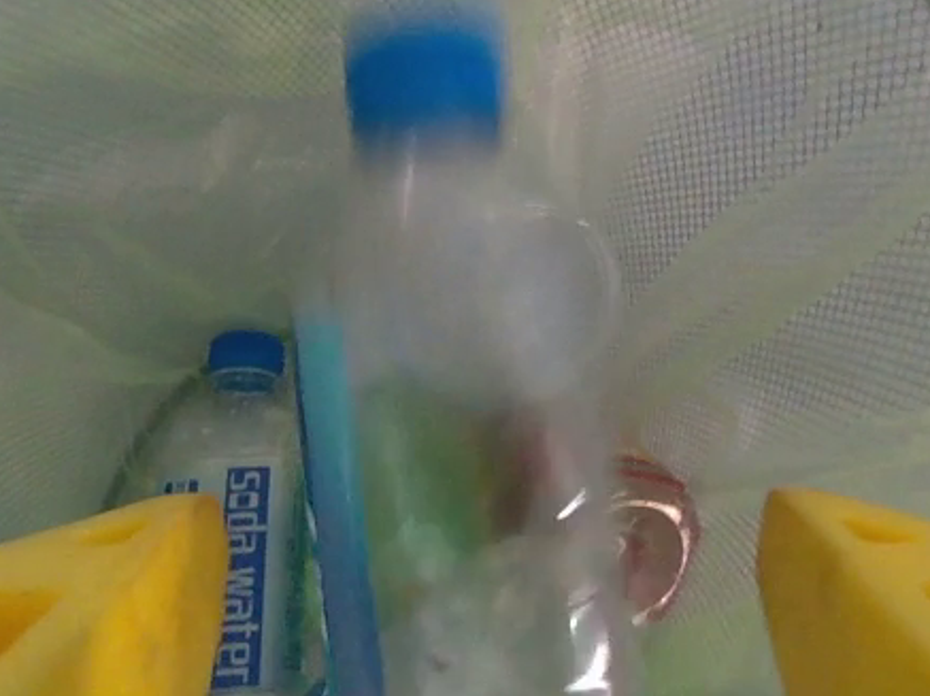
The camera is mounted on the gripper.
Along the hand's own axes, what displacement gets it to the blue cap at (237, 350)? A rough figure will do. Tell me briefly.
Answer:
Shift 11cm to the left, 13cm down and 23cm forward.
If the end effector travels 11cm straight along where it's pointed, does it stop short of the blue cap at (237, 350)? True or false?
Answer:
true
